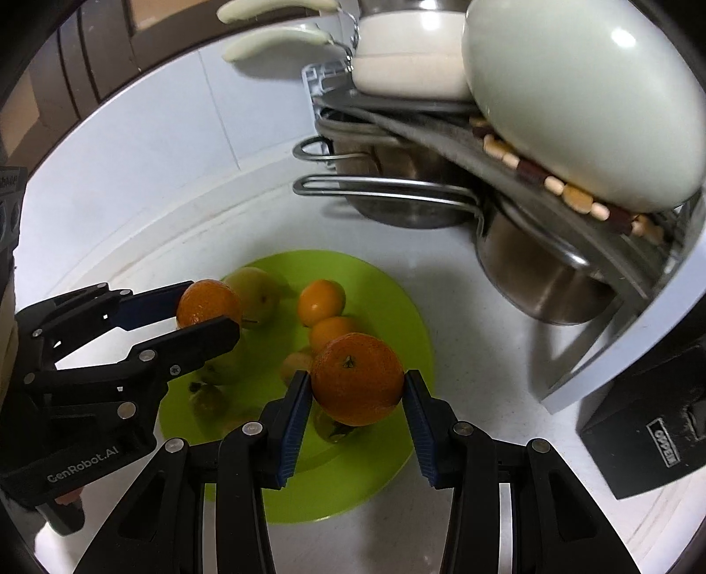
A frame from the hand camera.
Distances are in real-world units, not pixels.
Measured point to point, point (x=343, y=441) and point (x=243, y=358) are 89 mm apart.
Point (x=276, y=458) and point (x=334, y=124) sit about 248 mm from each other.
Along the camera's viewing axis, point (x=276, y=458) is 68 mm out.
